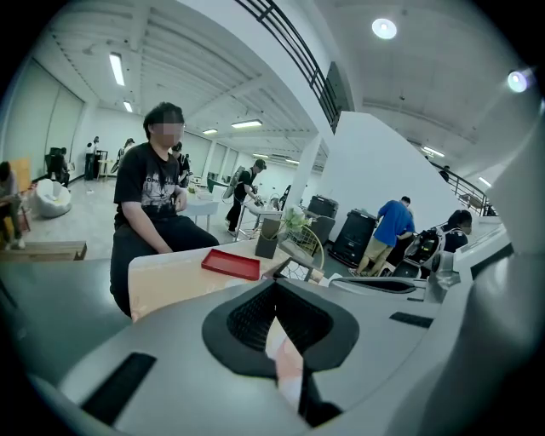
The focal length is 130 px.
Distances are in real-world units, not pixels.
I'd like to know the distance between the point at (360, 200) and the point at (352, 243). -> 1.01 metres
Judge whether the point at (324, 131) lies more than 4.7 metres away from the camera. Write 1 for yes and 0 for no. -> 0
Is the point at (356, 234) in excess of 4.8 metres from the lens? Write 1 for yes and 0 for no. -> 0
So how far is the point at (329, 163) from the point at (324, 131)? -> 0.80 metres
What's the depth to the point at (211, 116)? -> 3.02 metres
I need to know which is nearer the camera, the point at (352, 243) or the point at (329, 163). -> the point at (352, 243)
What is the depth value of the point at (360, 200)? -> 2.48 metres
Distance of the point at (252, 133) from the lens? -> 3.92 metres
